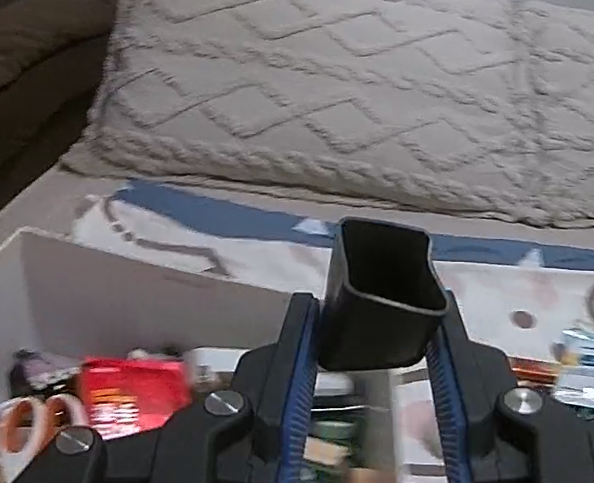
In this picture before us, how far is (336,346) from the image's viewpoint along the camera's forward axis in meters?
0.109

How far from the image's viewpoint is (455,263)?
49.1 cm

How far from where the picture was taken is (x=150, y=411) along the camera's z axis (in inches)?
10.70

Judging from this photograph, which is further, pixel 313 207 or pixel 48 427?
pixel 313 207

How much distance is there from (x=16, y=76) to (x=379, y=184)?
474 mm

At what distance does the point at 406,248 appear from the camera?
109 millimetres

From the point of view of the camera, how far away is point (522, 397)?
0.075m

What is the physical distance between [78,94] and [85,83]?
0.019 metres

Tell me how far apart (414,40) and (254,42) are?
0.231 meters

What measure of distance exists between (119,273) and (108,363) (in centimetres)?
6.0

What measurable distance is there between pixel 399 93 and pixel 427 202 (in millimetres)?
155

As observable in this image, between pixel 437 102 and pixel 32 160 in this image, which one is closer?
pixel 32 160

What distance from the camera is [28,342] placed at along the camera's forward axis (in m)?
0.338

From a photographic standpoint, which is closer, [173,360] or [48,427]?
[48,427]

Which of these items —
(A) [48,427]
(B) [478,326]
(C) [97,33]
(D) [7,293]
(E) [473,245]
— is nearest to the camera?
(A) [48,427]

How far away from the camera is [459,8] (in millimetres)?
688

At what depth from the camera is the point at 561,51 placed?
695 millimetres

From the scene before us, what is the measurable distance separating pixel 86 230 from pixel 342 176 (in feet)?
1.102

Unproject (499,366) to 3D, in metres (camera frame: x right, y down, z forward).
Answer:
(0.037, 0.024, 0.087)

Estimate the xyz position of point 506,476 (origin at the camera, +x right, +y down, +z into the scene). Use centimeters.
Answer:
(3.0, 3.7, 6.6)

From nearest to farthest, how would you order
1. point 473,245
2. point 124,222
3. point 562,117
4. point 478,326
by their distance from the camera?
point 478,326, point 124,222, point 473,245, point 562,117

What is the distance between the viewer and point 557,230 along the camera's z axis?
0.634m

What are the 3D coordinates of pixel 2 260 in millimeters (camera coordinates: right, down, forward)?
(-194, 18, 289)
